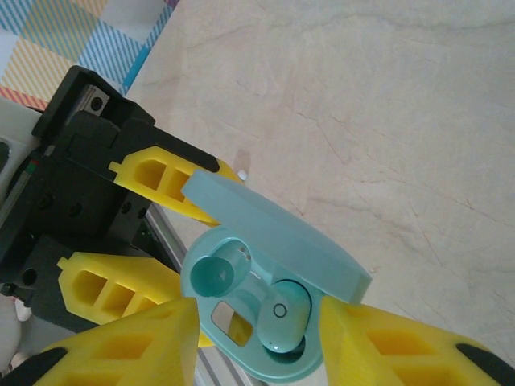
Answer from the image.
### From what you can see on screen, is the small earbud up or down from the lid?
Down

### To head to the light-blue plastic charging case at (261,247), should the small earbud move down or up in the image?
Up

